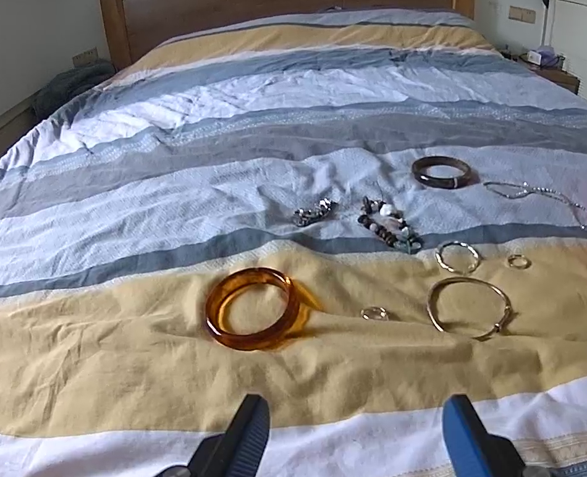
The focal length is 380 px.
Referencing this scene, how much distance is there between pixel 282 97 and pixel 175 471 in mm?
794

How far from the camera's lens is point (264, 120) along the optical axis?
659 millimetres

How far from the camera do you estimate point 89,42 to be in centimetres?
168.2

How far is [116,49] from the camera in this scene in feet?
5.507

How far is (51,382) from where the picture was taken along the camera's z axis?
258mm

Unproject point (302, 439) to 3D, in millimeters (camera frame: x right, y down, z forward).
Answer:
(2, 118, 203)

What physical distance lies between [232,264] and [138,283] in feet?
0.314

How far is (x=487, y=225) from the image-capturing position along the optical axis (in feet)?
1.131

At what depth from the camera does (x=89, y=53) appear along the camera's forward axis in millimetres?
1722

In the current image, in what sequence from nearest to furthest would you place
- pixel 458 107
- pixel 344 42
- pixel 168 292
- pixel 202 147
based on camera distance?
pixel 168 292 → pixel 202 147 → pixel 458 107 → pixel 344 42

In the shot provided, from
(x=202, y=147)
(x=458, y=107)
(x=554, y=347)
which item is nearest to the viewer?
(x=554, y=347)

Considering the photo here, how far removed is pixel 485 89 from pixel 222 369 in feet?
2.803

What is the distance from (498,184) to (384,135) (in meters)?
0.194

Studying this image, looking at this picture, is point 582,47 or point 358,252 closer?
point 358,252

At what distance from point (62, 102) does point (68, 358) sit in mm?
1795

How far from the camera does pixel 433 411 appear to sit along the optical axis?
20.8 centimetres

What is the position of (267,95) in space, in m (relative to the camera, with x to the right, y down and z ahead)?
(-0.065, -0.318, 0.803)

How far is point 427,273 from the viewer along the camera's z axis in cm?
30.8

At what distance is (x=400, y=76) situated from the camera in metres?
0.853

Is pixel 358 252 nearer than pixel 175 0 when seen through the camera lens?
Yes

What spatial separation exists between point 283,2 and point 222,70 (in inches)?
30.56

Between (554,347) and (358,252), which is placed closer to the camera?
(554,347)

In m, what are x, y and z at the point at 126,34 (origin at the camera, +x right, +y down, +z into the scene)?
(-0.902, -1.084, 1.642)
